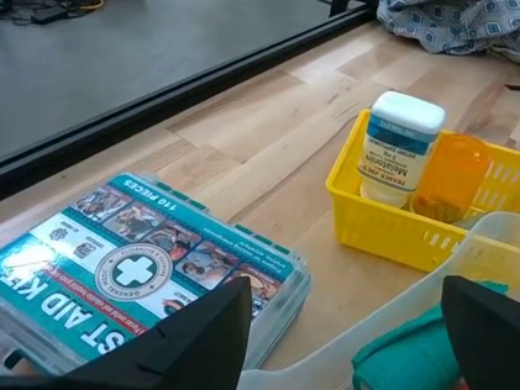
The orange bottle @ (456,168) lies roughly 21.7 cm from the fingertips.
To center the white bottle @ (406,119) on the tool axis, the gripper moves 5.1 cm right and 2.9 cm up.
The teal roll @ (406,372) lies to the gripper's right.
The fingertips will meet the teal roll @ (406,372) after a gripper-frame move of 3.6 cm right, 8.3 cm down and 6.4 cm forward.
